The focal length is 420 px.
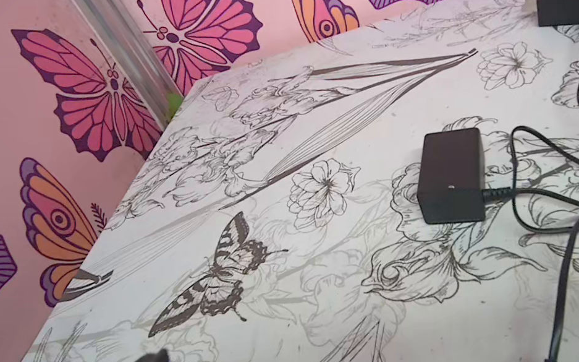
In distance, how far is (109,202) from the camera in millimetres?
514

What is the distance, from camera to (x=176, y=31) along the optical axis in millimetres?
553

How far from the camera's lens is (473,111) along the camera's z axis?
0.928 feet

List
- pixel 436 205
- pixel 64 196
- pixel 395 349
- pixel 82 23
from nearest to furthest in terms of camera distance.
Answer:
1. pixel 395 349
2. pixel 436 205
3. pixel 64 196
4. pixel 82 23

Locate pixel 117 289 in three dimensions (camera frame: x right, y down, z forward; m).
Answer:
(-0.114, 0.068, 0.327)

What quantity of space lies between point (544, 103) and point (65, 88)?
46.9 centimetres

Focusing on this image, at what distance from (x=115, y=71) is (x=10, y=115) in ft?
0.490

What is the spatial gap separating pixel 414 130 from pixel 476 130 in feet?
0.231

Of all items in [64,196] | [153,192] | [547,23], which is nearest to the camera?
[547,23]

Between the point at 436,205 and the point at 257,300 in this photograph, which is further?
the point at 257,300

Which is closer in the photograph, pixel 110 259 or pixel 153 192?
pixel 110 259

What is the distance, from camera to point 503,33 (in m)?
0.334

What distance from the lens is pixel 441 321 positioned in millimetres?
193

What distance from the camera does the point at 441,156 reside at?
9.09 inches

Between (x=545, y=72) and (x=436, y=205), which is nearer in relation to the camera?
(x=436, y=205)

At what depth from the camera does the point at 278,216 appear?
30.2 cm

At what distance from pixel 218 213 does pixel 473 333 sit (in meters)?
0.209

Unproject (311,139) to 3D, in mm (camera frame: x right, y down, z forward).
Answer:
(21, -34, 353)

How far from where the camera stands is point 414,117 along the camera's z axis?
1.016 ft

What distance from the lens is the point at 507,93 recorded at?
27.9 centimetres

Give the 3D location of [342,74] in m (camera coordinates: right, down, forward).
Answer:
(0.055, -0.101, 0.410)

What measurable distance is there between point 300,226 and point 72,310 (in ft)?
0.556

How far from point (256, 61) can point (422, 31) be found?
21.6 cm
